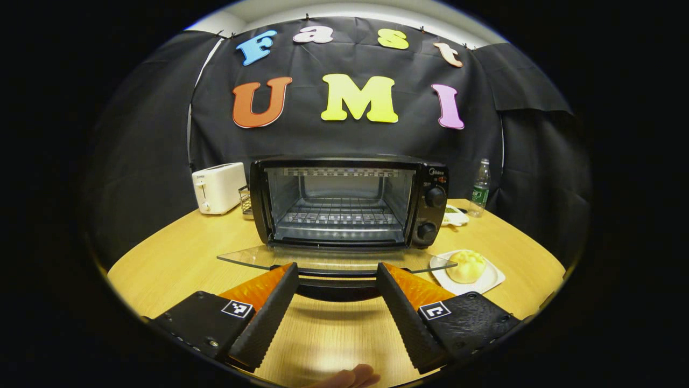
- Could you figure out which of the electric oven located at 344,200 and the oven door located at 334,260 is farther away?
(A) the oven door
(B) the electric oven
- (B)
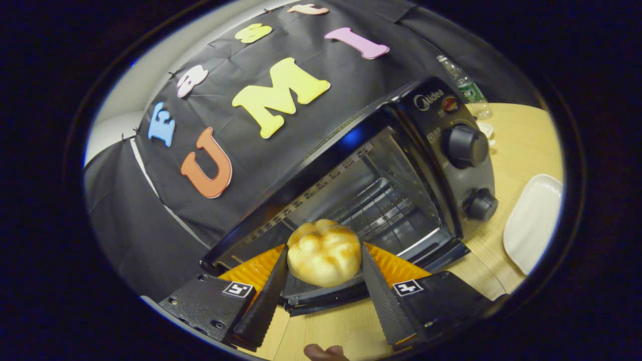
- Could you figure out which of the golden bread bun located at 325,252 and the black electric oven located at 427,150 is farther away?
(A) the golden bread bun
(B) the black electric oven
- (A)
